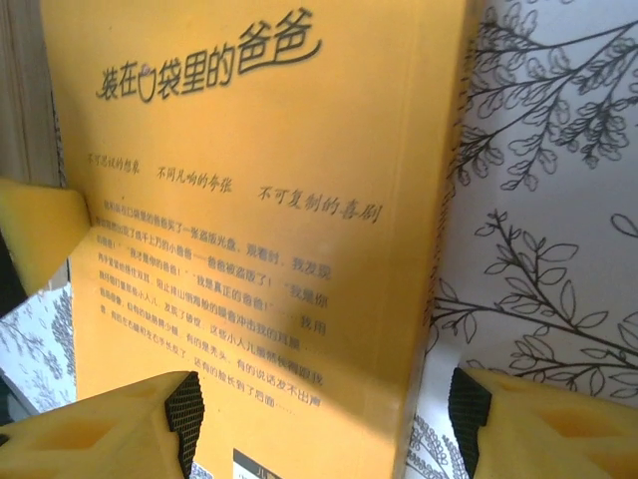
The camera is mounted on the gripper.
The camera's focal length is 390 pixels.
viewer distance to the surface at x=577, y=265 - 7.4 cm
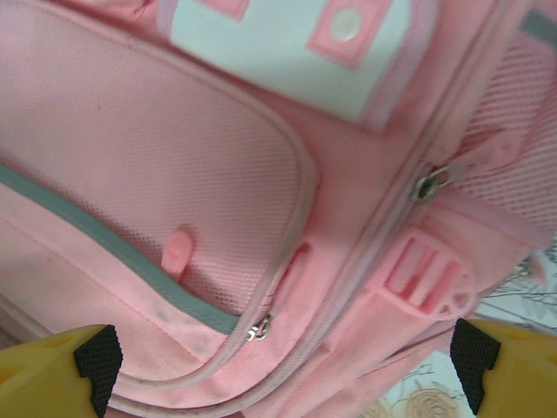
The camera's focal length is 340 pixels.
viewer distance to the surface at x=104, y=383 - 8.7 cm
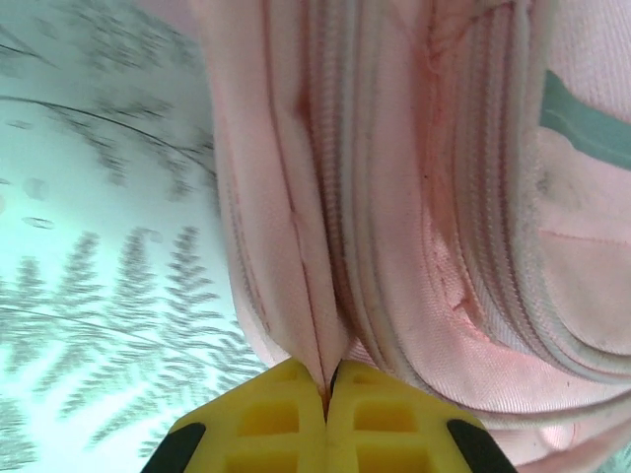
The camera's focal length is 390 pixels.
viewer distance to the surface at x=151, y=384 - 16.6 cm
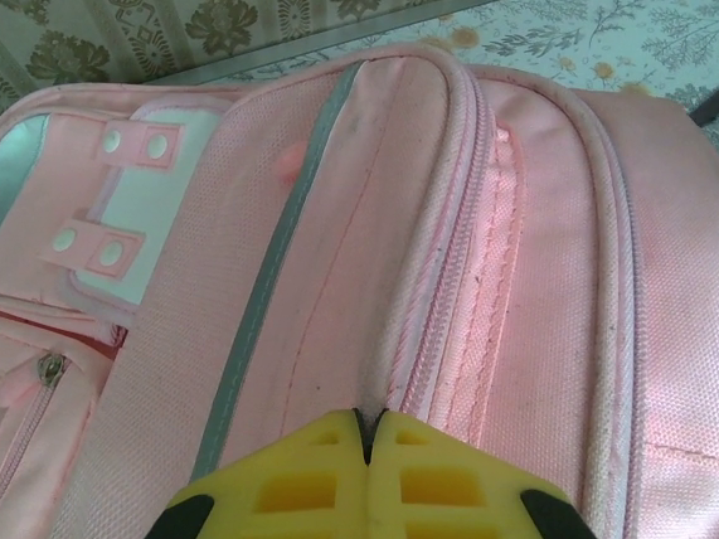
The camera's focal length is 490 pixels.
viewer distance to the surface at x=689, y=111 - 47.2 cm
